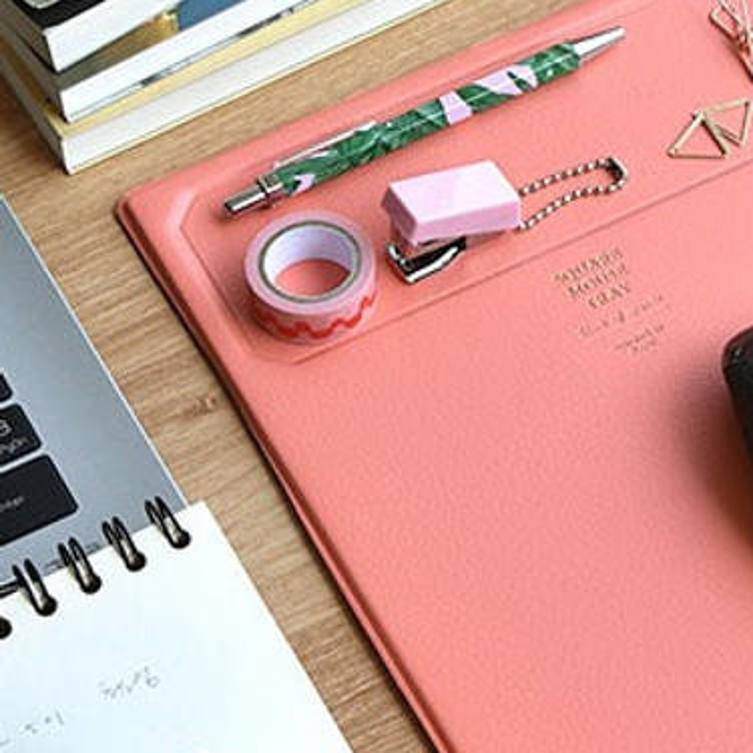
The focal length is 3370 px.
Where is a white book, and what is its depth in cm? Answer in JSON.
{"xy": [241, 17], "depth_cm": 110.6}
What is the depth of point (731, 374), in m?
1.041
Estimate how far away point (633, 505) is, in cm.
104.2
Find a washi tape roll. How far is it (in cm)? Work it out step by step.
Pixel: (312, 278)
Edges: (256, 320), (364, 233)
Apparent span = sqrt((364 - 256)^2 + (320 - 233)^2) = 139 px
True span: about 4.4 cm
Distance from the camera = focal length * true span / apparent span = 3370 * 4.4 / 139 = 106.7 cm
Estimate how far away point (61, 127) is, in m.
1.096
